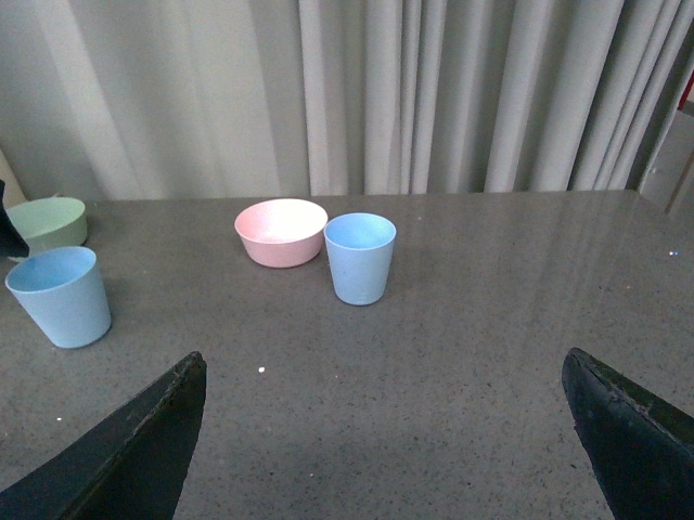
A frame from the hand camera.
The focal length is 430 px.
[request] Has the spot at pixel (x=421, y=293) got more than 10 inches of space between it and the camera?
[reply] Yes
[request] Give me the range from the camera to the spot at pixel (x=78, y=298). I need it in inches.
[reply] 15.8 inches
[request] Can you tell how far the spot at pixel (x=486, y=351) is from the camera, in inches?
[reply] 16.7 inches
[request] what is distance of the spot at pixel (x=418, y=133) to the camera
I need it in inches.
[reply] 26.4 inches
